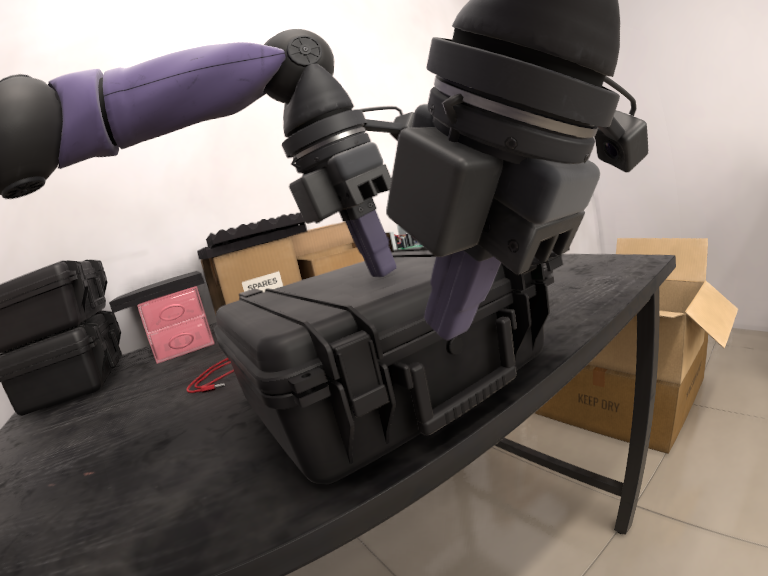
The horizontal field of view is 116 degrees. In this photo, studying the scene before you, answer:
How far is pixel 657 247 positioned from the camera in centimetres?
119.9

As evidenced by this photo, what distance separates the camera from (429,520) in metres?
1.023

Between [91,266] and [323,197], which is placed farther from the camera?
[91,266]

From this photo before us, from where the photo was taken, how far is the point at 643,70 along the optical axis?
151.0 cm

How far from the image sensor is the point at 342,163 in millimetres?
257

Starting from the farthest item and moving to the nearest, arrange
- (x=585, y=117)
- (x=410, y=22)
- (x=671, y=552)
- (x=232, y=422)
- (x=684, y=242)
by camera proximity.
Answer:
(x=410, y=22) > (x=684, y=242) > (x=671, y=552) > (x=232, y=422) > (x=585, y=117)

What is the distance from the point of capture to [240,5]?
902mm

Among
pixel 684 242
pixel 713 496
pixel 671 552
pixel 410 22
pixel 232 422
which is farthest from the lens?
pixel 410 22

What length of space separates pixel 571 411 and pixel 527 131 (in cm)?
144.7

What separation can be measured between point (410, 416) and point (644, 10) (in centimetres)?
239.2

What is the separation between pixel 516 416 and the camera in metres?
0.302

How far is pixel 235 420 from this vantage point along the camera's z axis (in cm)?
36.8

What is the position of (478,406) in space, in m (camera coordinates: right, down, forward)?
(0.081, 0.101, 0.307)

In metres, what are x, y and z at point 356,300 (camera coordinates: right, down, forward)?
(-0.019, 0.009, 0.265)

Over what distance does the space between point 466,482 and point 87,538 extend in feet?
3.916

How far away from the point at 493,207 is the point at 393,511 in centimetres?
21.7

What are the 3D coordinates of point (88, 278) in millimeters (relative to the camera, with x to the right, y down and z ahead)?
(-601, -19, 611)

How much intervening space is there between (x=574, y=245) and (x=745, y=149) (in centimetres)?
114.2

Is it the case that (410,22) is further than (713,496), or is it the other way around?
(410,22)

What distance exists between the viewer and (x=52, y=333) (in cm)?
48.6

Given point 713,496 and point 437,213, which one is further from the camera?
point 713,496

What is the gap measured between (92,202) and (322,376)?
934 millimetres

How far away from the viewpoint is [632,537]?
2.339ft
